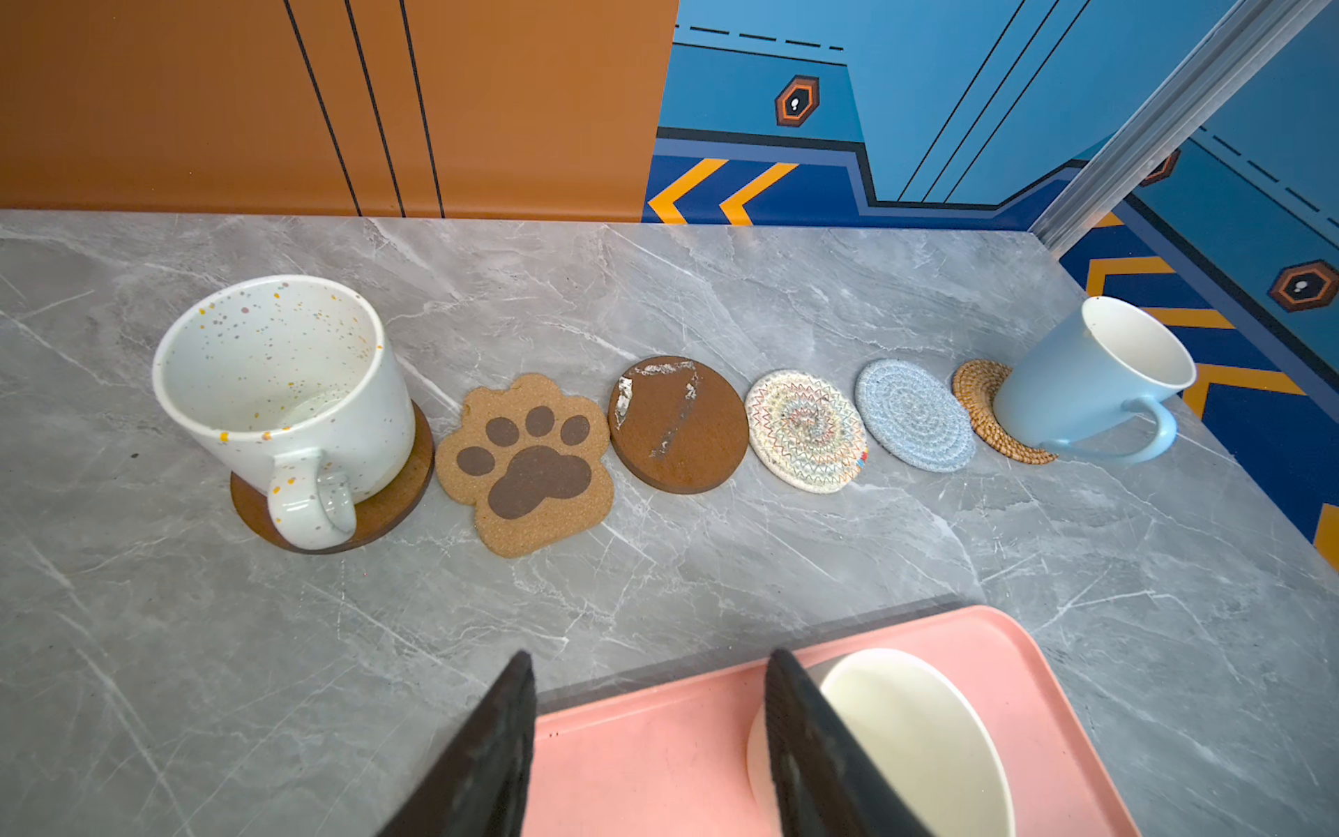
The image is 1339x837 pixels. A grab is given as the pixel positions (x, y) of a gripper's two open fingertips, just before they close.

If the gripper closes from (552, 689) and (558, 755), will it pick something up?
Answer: No

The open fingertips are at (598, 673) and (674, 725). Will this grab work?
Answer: No

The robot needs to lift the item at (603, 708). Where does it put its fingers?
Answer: [[653, 663], [664, 723]]

